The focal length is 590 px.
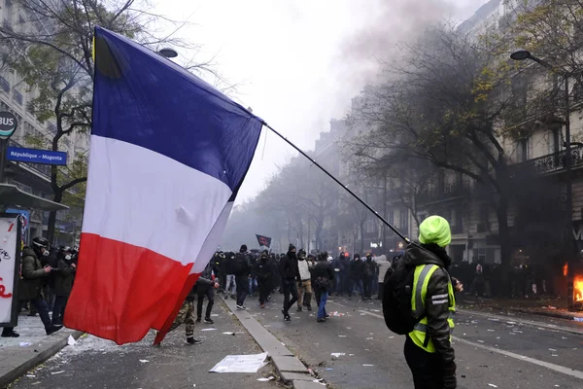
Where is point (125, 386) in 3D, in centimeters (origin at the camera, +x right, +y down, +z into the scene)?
(-177, 205, 633)

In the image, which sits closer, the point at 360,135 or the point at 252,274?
the point at 252,274

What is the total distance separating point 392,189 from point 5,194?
1397 inches

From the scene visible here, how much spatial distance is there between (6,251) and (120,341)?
414 cm

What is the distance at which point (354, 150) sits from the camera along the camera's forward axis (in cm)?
2644

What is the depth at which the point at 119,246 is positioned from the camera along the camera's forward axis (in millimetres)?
4133

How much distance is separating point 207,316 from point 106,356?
4.30 meters

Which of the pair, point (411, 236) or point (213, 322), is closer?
point (213, 322)

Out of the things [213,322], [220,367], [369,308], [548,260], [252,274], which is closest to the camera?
[220,367]

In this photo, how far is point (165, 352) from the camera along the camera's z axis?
856 centimetres

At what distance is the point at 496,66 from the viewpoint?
20.8 meters

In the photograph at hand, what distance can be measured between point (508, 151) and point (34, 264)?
2982 cm

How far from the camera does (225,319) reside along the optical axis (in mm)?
13445

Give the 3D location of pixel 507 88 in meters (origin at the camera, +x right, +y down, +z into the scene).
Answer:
(7.90, -3.89, 21.64)

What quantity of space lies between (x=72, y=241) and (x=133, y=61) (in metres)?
38.7

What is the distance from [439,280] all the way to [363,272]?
17.4 m

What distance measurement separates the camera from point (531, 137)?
102 ft

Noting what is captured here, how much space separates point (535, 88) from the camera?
74.1ft

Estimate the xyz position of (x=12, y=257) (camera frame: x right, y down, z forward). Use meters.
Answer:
(-3.48, 0.78, 7.38)

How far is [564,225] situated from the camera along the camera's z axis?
2667cm

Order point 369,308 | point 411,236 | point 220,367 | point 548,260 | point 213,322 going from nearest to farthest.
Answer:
point 220,367 < point 213,322 < point 369,308 < point 548,260 < point 411,236

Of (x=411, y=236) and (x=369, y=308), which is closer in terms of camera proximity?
(x=369, y=308)

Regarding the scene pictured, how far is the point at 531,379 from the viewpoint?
662 centimetres
